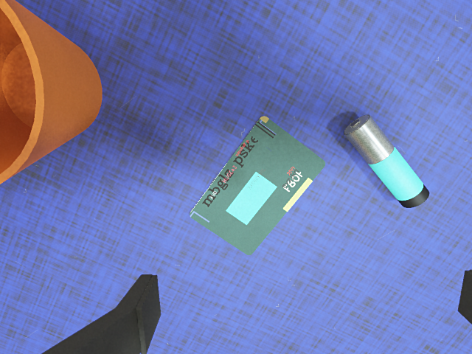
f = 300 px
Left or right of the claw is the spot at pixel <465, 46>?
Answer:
right
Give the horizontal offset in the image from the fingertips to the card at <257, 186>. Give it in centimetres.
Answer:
left: 1.1 cm
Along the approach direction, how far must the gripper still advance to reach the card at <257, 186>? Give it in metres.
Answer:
0.106 m
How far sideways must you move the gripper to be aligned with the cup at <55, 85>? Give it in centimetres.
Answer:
left: 9.7 cm
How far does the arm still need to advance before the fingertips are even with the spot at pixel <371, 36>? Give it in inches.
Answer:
4.2 in
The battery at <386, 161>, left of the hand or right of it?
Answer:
right
